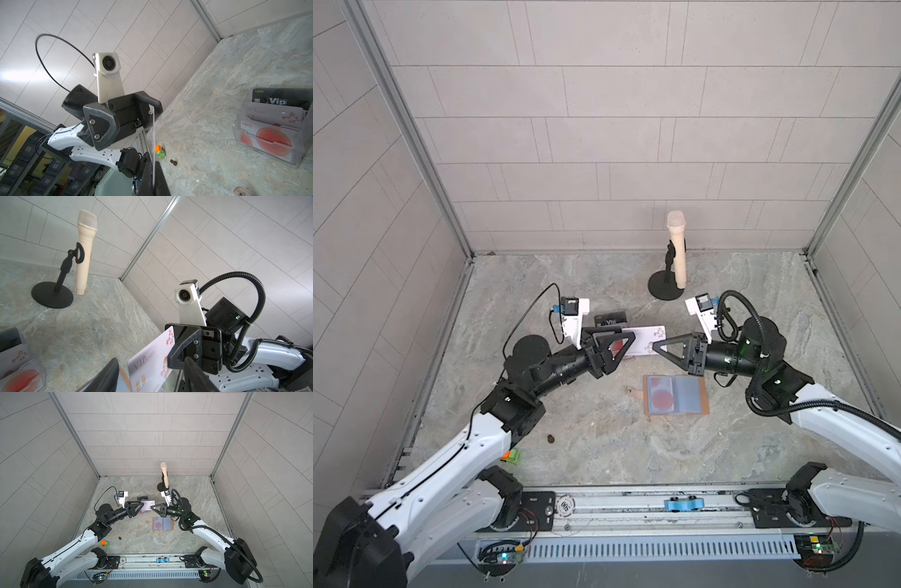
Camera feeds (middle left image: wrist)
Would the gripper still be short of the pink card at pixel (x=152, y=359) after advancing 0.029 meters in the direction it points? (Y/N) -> N
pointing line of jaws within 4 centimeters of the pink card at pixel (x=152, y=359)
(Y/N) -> Y
